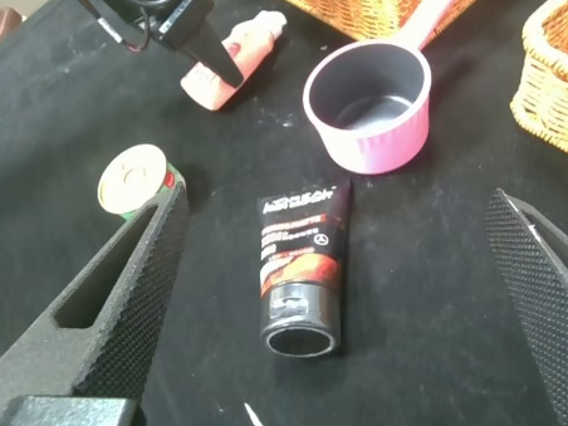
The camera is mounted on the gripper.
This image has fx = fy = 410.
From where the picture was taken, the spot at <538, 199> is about 0.25 metres away.
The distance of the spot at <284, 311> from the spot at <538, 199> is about 0.18 metres.
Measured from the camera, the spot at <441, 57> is 0.34 metres away.
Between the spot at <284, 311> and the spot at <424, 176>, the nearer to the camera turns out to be the spot at <284, 311>.
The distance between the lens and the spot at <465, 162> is 0.28 metres.
